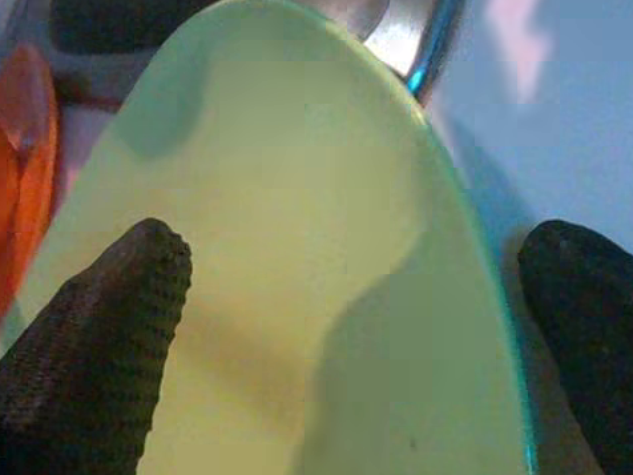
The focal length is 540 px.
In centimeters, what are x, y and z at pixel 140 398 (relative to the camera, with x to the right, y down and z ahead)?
(-2.6, 2.4, 8.0)

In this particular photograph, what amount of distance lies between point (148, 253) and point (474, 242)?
2.18 inches

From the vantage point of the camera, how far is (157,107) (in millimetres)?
192

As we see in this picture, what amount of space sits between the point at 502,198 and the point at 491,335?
0.131 feet

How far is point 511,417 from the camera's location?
86 mm

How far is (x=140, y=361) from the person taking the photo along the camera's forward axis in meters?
0.081

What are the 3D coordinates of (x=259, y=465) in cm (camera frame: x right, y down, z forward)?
(-1.5, 5.9, 14.2)

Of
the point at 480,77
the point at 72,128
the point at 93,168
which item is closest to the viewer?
the point at 480,77

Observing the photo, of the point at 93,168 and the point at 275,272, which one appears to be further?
the point at 93,168

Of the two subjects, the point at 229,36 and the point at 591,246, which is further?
the point at 229,36

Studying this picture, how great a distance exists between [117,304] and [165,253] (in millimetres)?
20

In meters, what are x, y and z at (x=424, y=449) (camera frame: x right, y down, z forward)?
(0.019, 0.038, 0.098)

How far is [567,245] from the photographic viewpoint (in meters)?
0.087

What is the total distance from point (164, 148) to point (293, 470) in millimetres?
115

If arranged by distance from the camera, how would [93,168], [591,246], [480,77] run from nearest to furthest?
1. [591,246]
2. [480,77]
3. [93,168]

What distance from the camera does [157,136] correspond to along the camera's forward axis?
19.3 centimetres

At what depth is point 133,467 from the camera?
0.079 meters

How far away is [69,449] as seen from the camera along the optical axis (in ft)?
0.211

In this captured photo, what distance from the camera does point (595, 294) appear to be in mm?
78

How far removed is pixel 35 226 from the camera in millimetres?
282

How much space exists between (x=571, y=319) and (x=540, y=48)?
0.221ft

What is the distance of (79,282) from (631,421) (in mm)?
78

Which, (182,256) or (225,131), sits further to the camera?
(225,131)
